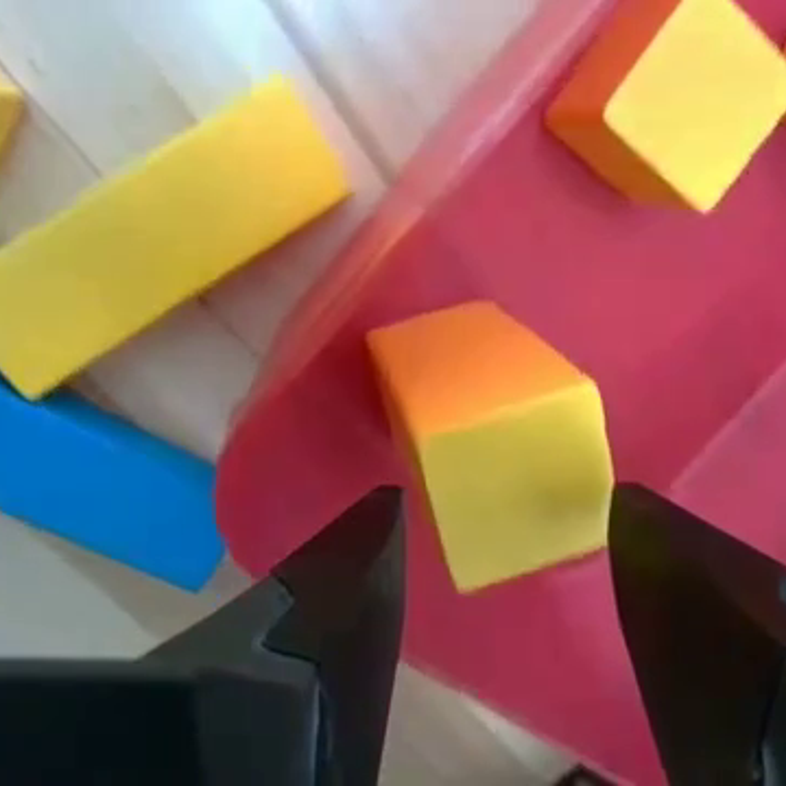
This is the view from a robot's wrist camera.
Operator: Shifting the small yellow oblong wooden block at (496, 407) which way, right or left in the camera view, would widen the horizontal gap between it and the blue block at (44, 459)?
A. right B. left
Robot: A
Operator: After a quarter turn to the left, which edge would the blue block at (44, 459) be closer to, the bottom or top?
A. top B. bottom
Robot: B
